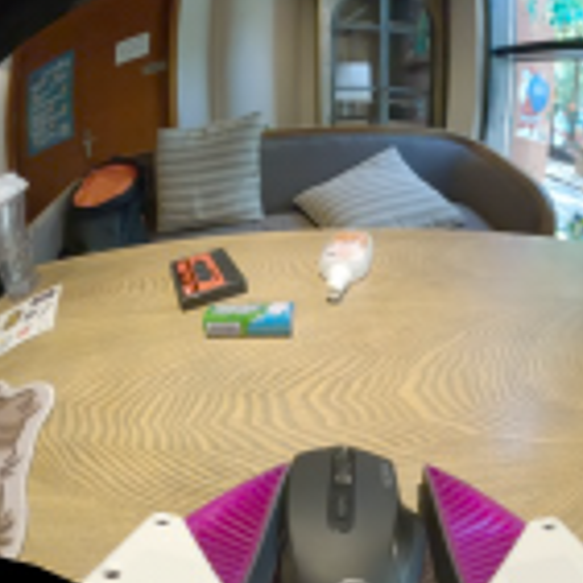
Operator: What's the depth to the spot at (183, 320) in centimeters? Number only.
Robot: 37.6
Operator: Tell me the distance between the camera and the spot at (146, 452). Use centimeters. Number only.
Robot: 22.5
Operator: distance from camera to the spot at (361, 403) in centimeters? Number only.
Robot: 25.0
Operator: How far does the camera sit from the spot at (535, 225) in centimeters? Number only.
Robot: 96.0
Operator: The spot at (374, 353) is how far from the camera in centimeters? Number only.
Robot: 30.0
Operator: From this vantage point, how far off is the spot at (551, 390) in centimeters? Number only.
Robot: 23.1
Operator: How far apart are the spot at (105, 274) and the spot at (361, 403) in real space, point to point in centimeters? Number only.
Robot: 45.6
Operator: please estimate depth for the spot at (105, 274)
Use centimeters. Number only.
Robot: 52.0
